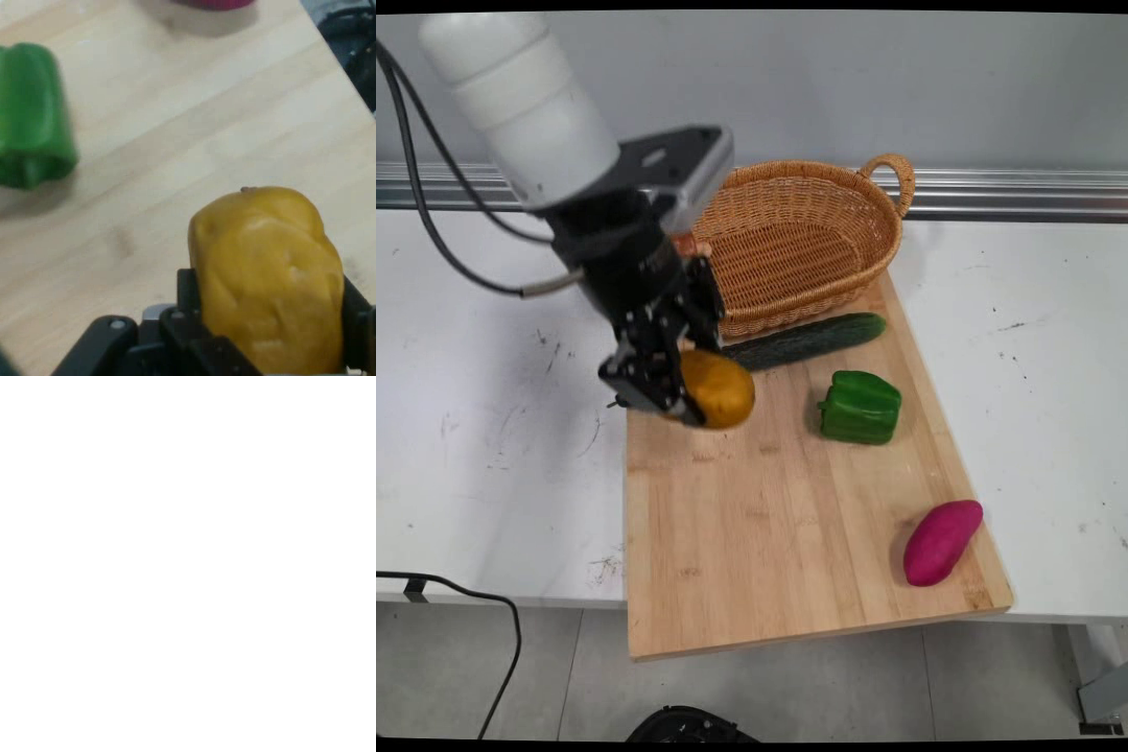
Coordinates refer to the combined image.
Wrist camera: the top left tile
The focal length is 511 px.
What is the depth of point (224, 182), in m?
0.358
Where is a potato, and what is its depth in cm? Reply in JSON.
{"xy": [268, 280], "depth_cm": 14.7}
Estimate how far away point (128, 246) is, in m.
0.347
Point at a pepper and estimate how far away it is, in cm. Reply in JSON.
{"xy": [16, 115], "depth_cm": 30.3}
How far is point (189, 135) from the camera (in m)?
0.364
